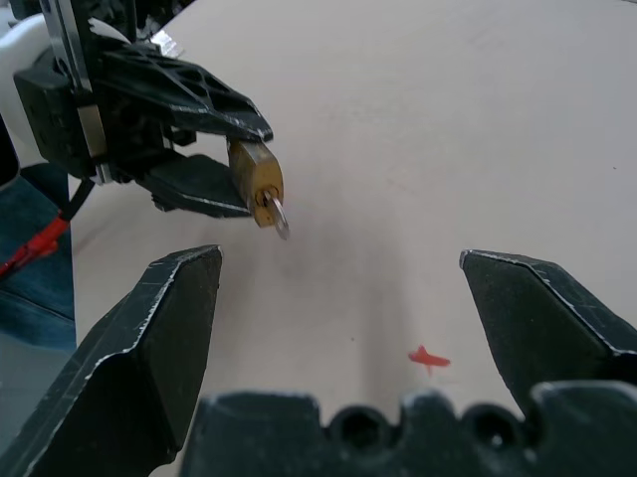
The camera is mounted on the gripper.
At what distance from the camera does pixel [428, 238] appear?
Approx. 0.184 meters.
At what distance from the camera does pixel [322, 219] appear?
Approx. 0.218 meters.
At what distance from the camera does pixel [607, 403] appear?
Approx. 0.049 meters.
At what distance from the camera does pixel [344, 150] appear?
Approx. 0.246 meters.
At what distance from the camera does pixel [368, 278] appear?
Approx. 0.183 meters.
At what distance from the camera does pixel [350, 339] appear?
Approx. 0.169 meters.
